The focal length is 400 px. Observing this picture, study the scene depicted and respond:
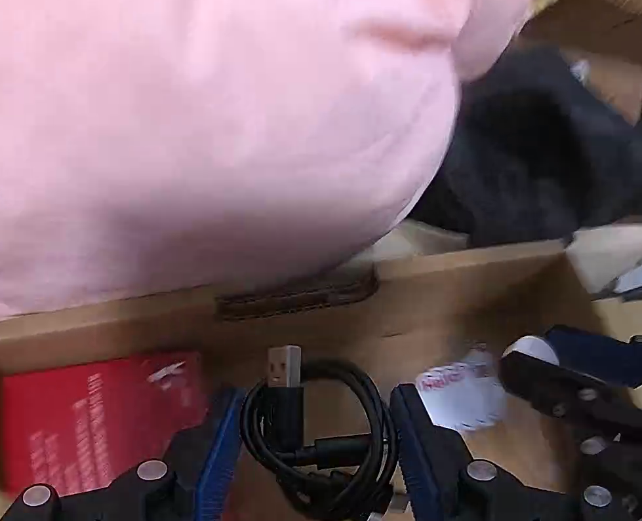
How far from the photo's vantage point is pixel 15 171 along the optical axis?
0.092 metres

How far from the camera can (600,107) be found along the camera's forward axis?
0.642 feet

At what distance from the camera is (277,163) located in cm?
12.2

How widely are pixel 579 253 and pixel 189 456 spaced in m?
0.299

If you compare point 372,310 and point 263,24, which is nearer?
point 263,24

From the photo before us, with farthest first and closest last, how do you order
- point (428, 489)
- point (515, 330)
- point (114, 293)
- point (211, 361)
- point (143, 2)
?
point (515, 330) > point (211, 361) > point (114, 293) > point (143, 2) > point (428, 489)

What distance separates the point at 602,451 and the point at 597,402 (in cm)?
2.3

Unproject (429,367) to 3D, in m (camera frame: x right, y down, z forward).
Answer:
(0.061, 0.059, 0.215)

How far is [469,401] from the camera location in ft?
0.680

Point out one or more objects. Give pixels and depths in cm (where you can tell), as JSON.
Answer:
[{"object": "pink padded jacket", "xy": [122, 90], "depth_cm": 9.4}, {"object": "red box", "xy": [89, 431], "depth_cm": 13.9}, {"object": "cable", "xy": [325, 451]}]

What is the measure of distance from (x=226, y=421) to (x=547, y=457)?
0.205 meters

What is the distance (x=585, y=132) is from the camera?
0.192 m

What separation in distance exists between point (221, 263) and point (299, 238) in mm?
29

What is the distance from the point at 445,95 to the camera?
0.545 feet

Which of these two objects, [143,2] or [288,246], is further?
[288,246]

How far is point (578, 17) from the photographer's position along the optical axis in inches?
9.15

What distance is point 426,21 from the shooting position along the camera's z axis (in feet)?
0.499

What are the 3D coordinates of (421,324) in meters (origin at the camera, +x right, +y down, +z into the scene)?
(0.056, 0.035, 0.219)
